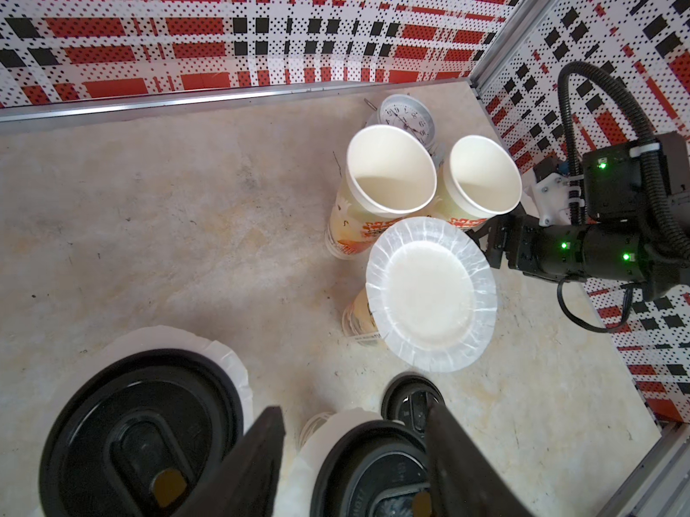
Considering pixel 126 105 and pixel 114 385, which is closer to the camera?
pixel 114 385

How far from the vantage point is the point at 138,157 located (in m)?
0.376

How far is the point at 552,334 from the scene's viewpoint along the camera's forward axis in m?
0.473

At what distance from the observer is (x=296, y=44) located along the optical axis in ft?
1.506

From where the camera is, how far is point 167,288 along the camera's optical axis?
1.116ft

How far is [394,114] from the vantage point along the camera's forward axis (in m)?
0.462

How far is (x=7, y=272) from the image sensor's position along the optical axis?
0.999ft

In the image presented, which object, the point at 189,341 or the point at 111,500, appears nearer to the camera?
the point at 111,500

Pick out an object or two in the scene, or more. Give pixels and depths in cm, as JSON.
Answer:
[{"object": "lidded milk tea cup", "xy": [366, 466], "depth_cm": 16.9}]

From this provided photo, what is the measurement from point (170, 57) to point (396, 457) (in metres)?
0.513

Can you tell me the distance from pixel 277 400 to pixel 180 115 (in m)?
0.377

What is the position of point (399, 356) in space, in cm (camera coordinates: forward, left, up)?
(21.0, -4.0, -6.6)

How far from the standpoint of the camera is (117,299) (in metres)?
0.323

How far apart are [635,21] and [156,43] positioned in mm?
692

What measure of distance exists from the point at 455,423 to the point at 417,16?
596mm

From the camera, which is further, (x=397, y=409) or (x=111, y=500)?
(x=397, y=409)

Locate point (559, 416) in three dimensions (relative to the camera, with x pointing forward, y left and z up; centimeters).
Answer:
(43.0, -32.4, -22.2)

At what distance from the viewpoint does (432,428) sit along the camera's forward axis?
3.22 inches
